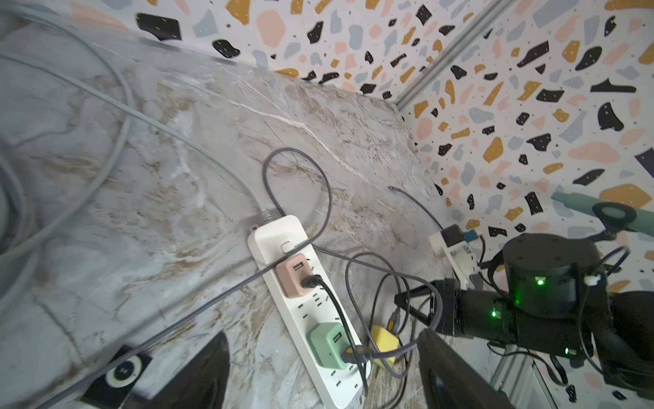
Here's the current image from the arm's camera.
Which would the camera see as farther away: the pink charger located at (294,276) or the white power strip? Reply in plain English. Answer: The white power strip is deeper.
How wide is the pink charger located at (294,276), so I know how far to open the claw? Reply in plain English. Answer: Maybe 4 cm.
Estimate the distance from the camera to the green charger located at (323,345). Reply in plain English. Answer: The green charger located at (323,345) sits about 25 cm away.
